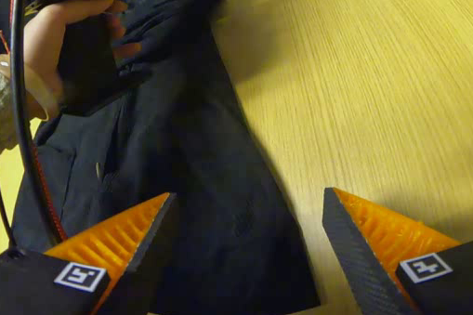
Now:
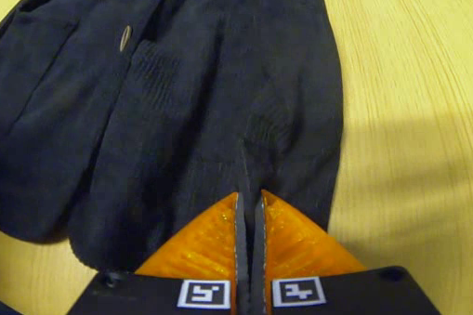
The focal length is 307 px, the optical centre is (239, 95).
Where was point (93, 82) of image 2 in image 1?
[90, 206]
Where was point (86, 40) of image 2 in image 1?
[81, 171]
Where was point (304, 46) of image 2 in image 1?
[208, 163]
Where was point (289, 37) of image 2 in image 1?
[198, 155]
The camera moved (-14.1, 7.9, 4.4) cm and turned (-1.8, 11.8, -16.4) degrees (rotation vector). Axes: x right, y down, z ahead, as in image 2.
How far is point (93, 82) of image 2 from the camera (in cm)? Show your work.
Same point in image 1: (90, 206)
Lens distortion: too large to triangulate
Estimated depth ≈ 19.7 cm
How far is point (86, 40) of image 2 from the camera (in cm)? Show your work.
Same point in image 1: (81, 171)
Lens distortion: too large to triangulate
Estimated depth ≈ 22.9 cm
